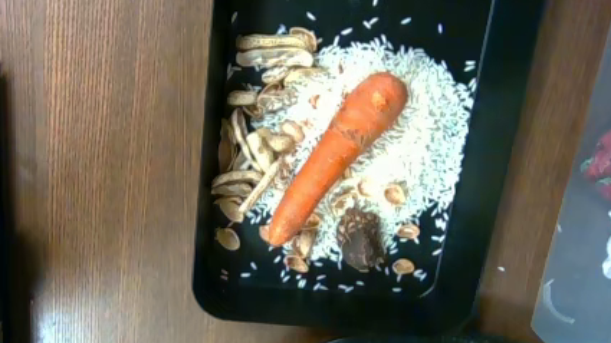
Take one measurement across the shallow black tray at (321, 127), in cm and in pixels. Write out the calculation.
Real size ≈ 20.4 cm
Opposite edges: (204, 119), (511, 141)
Apparent size = √((511 - 204)² + (141 - 119)²) = 308 px
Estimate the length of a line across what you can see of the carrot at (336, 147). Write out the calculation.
Real size ≈ 12.3 cm
Opposite edges: (270, 224), (397, 79)
Apparent size = √((397 - 270)² + (224 - 79)²) = 193 px
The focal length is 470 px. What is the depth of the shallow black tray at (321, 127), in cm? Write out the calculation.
Distance = focal length × real size / apparent size = 470 × 20.4 / 308 = 31.1 cm
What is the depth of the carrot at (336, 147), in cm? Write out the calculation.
Distance = focal length × real size / apparent size = 470 × 12.3 / 193 = 30.0 cm
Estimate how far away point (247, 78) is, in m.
0.313
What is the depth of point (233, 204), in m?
0.328
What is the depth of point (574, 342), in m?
0.349
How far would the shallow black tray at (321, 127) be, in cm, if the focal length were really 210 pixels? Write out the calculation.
Distance = focal length × real size / apparent size = 210 × 20.4 / 308 = 13.9 cm
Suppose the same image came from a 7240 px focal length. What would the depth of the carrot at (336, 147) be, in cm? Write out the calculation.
Distance = focal length × real size / apparent size = 7240 × 12.3 / 193 = 461.4 cm
